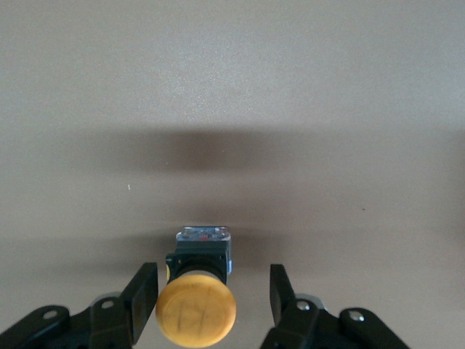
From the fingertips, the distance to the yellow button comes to 3 cm.
